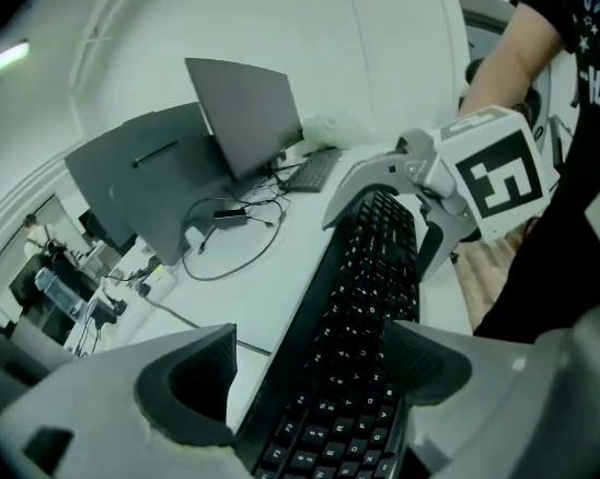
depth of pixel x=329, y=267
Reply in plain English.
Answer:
Pixel x=329, y=267 sits about 14.3 centimetres away.
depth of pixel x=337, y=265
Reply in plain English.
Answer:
Pixel x=337, y=265 sits about 14.7 centimetres away.
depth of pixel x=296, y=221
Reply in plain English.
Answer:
Pixel x=296, y=221 sits about 40.2 centimetres away.
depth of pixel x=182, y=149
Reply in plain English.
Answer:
Pixel x=182, y=149 sits about 35.7 centimetres away.
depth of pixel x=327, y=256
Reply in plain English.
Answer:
Pixel x=327, y=256 sits about 15.1 centimetres away.
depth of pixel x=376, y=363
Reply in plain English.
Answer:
Pixel x=376, y=363 sits about 10.0 centimetres away.
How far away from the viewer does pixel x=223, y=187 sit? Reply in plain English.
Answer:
The depth is 50.6 centimetres.
